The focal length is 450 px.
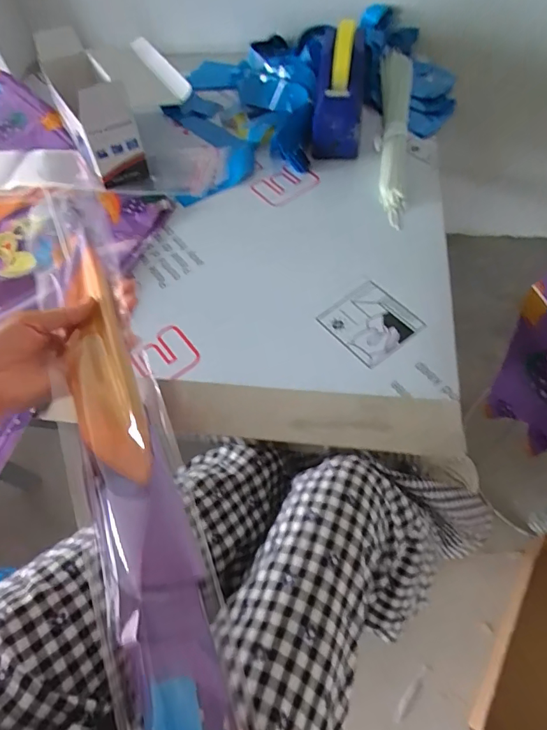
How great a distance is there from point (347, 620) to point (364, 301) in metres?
0.35

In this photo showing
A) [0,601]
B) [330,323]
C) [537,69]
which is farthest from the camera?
[537,69]

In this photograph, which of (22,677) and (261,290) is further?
(261,290)

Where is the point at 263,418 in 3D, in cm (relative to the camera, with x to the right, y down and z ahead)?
(-1.1, 5.7, 48.2)

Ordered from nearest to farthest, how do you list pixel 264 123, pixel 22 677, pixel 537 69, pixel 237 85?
pixel 22 677 < pixel 264 123 < pixel 237 85 < pixel 537 69

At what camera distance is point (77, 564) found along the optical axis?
37.8cm

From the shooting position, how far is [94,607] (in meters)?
0.36

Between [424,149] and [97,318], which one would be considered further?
[424,149]

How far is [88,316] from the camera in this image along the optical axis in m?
0.39

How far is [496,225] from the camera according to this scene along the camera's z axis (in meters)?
1.20

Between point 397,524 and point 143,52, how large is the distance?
0.84 meters

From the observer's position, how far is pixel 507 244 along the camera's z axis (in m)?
1.21

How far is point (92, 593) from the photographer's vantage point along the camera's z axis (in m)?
0.36

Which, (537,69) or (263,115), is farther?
(537,69)

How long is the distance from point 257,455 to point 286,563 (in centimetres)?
14.0

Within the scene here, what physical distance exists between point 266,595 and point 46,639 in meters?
0.17

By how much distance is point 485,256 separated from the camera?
118.1cm

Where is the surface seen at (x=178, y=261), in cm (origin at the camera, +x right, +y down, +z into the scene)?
(-13.0, -14.1, 61.6)

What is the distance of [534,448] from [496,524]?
0.885 ft

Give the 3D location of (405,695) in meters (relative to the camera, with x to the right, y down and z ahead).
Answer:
(0.212, 0.532, 0.729)

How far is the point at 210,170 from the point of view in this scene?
0.73 meters

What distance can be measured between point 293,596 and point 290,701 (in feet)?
0.21

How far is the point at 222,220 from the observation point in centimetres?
66.8
